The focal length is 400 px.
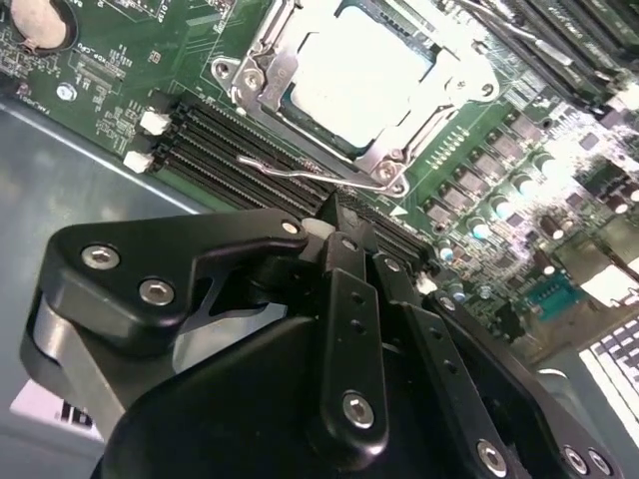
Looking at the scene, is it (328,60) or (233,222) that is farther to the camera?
(328,60)

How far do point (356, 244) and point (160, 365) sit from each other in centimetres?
7.3

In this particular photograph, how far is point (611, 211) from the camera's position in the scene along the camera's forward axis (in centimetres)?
19.3

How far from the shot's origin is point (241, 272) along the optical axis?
10.8cm

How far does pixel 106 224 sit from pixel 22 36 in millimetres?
131

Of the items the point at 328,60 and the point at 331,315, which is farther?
the point at 328,60

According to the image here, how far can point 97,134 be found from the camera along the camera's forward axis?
0.182 m

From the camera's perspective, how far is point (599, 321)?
7.69 inches

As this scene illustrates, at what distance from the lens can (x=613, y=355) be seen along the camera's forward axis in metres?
0.183

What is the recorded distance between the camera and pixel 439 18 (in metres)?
0.150

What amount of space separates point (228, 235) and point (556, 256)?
18.3 cm

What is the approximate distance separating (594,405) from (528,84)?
0.484ft

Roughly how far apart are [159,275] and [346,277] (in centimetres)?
4.6

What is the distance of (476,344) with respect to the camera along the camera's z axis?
108 millimetres

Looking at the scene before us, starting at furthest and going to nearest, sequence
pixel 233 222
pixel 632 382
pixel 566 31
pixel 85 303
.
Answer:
pixel 632 382 > pixel 566 31 > pixel 233 222 > pixel 85 303

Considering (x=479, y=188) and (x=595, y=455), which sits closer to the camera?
(x=595, y=455)

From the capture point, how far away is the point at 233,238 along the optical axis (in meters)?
0.098

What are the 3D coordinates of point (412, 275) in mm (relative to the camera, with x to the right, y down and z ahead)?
(50, 21, 208)

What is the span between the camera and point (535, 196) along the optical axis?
191mm

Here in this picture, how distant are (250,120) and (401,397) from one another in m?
0.135

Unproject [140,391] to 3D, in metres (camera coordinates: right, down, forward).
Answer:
(-0.030, 0.026, 0.066)

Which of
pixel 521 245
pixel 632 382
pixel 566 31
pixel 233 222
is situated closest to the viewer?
pixel 233 222

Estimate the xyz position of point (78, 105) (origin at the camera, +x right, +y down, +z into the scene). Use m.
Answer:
(-0.107, -0.059, 0.175)
